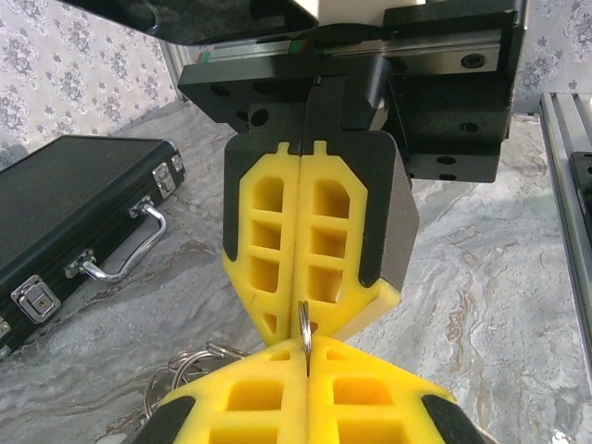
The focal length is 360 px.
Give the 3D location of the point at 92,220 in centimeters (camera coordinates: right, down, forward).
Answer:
(-21.2, -0.2, 36.8)

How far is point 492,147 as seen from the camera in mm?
120

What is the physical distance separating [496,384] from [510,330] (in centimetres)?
4.8

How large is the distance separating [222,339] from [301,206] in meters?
0.232

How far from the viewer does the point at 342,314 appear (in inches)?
3.86

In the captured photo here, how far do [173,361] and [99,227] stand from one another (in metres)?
0.176

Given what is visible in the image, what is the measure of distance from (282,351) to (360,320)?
29 millimetres

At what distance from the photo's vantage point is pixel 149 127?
0.694 m

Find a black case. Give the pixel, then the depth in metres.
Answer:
(65, 213), 0.359 metres

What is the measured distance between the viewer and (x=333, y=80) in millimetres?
100

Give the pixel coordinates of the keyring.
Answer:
[305,324]

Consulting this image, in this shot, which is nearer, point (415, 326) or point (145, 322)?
point (415, 326)

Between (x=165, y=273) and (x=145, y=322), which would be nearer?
(x=145, y=322)

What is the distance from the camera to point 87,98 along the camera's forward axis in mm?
652

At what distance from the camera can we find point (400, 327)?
0.287 m

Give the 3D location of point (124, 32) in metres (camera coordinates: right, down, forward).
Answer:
(-0.344, -0.371, 0.701)

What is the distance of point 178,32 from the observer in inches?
3.54

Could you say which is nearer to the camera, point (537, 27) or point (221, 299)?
point (221, 299)

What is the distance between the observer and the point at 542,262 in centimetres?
32.1
